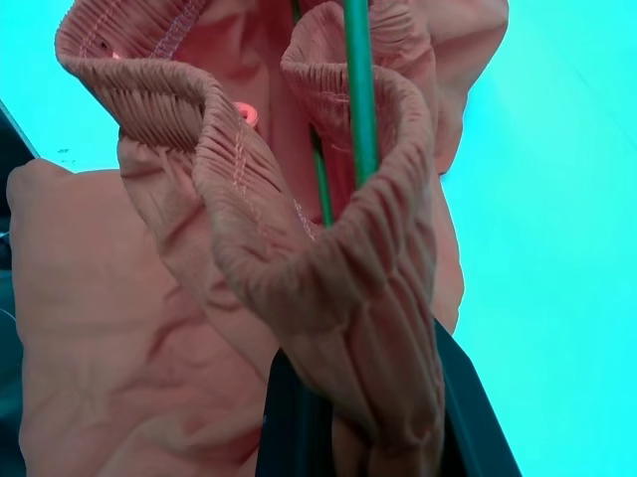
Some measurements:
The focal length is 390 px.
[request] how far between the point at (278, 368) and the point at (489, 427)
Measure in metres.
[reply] 0.034
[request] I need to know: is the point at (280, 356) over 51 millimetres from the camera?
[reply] yes
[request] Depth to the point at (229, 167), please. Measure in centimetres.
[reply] 7.1
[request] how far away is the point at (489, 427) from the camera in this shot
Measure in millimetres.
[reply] 59
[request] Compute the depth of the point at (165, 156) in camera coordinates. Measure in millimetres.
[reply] 101
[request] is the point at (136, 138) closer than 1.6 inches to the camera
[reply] no
